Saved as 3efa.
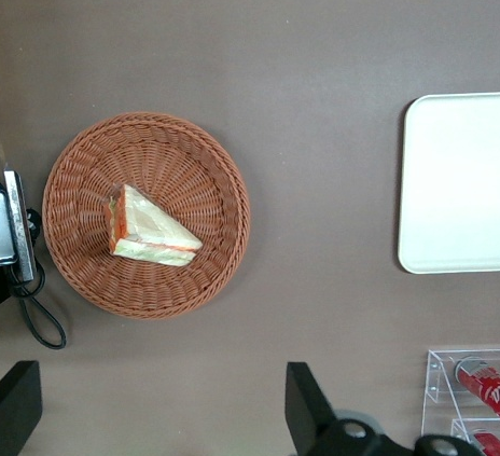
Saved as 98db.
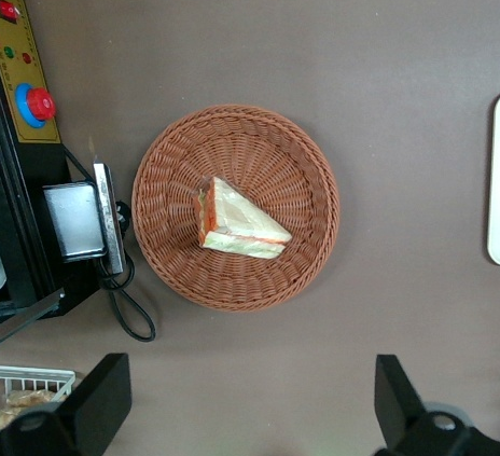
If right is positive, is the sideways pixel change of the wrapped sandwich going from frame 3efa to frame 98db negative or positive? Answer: positive
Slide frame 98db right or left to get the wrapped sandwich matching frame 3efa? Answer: left
